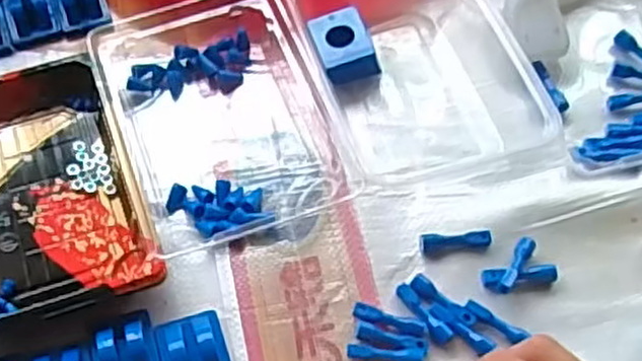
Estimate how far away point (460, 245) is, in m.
0.412
